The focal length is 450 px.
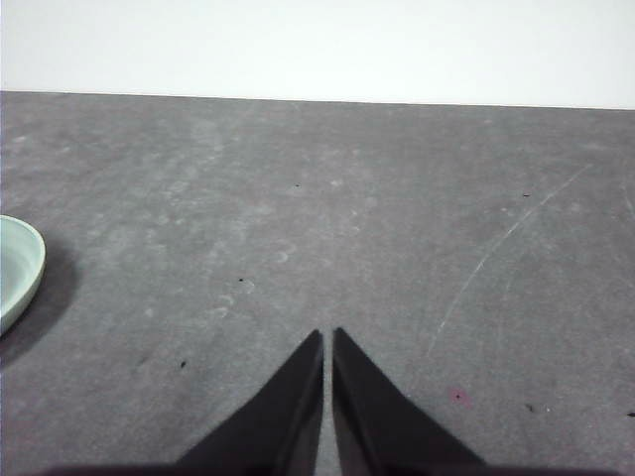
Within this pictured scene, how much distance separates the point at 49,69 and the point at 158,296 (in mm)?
597

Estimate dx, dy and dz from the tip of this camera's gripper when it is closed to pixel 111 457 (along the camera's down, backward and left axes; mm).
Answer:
(77, -94, 104)

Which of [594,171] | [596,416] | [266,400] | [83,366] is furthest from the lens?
[594,171]

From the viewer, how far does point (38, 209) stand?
16.52 inches

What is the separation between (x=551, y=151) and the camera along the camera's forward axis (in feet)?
1.75

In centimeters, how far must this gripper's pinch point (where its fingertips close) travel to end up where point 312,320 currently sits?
17.5

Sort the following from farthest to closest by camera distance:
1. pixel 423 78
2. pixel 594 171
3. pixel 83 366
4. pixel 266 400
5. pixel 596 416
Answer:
pixel 423 78
pixel 594 171
pixel 83 366
pixel 596 416
pixel 266 400

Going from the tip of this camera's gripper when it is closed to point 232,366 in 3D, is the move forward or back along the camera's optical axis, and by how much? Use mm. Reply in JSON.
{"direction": "forward", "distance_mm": 140}

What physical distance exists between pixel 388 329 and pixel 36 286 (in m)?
0.23

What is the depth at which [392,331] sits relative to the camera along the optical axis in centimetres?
28.8

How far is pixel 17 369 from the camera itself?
26.2cm

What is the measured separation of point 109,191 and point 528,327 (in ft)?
1.29

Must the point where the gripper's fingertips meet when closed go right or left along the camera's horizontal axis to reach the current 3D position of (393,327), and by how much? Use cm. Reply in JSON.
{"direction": "right", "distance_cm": 4.3}

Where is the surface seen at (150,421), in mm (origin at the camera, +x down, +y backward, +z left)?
(96, -233, 91)

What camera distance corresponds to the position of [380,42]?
647 mm

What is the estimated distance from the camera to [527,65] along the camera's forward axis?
64.7 centimetres

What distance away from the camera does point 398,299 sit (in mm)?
314

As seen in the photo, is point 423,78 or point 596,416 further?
point 423,78

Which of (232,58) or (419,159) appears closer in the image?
(419,159)

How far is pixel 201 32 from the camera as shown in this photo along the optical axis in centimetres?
66.2

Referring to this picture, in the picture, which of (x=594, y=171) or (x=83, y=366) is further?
(x=594, y=171)

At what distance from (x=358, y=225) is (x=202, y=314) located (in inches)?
6.29

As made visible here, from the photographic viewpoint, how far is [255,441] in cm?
7.2

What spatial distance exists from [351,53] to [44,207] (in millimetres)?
454

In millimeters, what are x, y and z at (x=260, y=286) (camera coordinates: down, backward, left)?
(36, -326, 47)

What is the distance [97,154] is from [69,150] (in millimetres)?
41

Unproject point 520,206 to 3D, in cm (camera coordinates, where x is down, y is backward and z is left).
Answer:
(-2.8, -42.3, -18.4)
